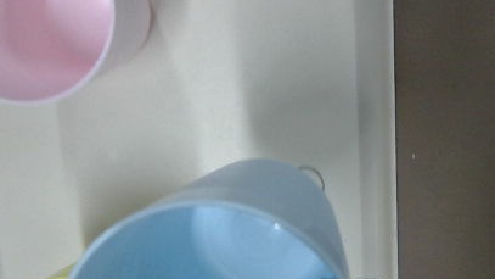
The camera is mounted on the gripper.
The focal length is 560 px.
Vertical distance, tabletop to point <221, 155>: 0.0cm
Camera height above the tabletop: 30.7cm
